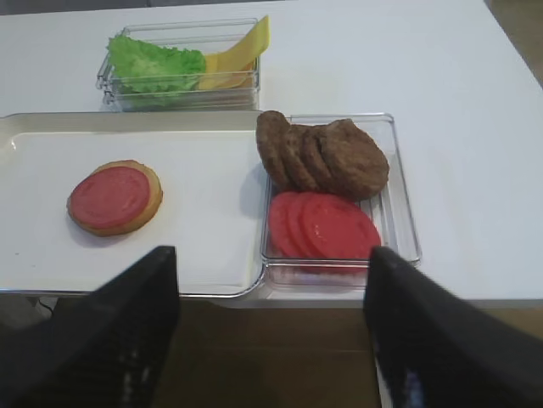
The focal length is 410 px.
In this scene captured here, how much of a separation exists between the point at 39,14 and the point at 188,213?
59.7 cm

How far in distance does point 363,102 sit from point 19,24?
64.2cm

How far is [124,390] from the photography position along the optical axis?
0.270 ft

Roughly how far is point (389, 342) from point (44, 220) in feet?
1.45

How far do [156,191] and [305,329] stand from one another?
88.7cm

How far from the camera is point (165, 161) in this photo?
1.630 ft

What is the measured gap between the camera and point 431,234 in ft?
1.33

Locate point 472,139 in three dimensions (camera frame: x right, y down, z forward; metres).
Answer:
(0.232, -0.060, 0.488)

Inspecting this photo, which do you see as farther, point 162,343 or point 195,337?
point 195,337

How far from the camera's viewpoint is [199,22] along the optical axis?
26.69 inches

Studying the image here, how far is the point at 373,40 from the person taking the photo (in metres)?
0.64

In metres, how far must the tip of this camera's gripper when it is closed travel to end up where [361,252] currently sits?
0.27

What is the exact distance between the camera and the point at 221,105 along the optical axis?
0.53 metres

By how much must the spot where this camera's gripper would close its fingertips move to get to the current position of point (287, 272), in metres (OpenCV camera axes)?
(0.012, 0.046, 0.241)

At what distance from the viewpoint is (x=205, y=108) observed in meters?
0.54

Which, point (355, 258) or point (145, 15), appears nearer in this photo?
point (355, 258)

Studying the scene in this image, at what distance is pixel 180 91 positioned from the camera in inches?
20.38

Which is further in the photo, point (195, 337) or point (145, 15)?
point (195, 337)

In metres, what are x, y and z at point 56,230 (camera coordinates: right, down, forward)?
(-0.228, 0.041, 0.438)

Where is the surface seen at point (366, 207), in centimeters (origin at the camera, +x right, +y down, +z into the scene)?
(9.7, 1.7, 43.1)

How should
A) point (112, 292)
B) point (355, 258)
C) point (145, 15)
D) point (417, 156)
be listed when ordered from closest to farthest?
point (112, 292) → point (355, 258) → point (417, 156) → point (145, 15)

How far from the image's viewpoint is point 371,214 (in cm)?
42.5

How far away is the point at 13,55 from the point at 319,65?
498mm

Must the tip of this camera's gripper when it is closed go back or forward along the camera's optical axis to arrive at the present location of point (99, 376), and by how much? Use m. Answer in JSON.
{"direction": "back", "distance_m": 0.052}

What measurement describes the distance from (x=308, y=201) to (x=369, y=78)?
27.5cm

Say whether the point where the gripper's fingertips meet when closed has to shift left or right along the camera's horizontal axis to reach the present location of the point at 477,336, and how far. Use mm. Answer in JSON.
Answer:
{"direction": "right", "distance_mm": 35}

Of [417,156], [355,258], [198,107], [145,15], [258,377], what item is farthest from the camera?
[258,377]
